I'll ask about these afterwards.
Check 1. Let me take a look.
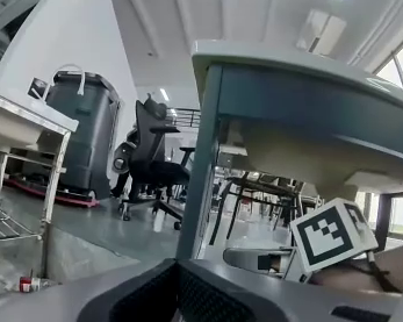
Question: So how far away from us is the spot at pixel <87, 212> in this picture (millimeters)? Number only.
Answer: 986

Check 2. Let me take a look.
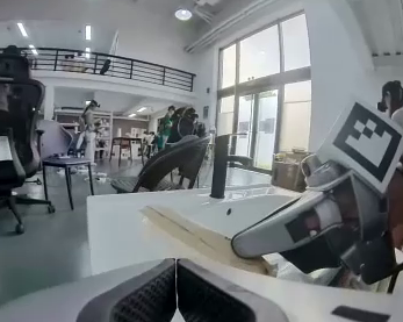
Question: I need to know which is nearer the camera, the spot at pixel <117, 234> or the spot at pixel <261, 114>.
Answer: spot at pixel <117, 234>

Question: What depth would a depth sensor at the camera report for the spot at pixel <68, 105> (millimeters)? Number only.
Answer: 5091

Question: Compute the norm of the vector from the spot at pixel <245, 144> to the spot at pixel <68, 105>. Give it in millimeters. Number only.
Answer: 6225

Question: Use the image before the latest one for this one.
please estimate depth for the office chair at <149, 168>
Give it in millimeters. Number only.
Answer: 1222

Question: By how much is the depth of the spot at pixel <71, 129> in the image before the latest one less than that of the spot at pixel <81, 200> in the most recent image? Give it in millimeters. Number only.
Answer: 773

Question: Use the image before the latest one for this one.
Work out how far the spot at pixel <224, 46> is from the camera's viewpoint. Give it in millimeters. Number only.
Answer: 219

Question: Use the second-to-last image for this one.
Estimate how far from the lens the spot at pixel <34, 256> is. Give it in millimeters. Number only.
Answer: 534

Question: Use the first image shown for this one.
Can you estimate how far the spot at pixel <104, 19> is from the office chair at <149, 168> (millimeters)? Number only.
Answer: 3160

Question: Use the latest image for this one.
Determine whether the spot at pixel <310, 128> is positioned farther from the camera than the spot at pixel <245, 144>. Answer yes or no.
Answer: no

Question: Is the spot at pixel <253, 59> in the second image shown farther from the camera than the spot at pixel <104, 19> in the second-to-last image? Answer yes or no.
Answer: yes

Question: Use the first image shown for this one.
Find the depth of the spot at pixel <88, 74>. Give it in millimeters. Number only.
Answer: 1117

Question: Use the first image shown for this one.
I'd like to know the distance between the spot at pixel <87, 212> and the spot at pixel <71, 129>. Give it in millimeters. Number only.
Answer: 605

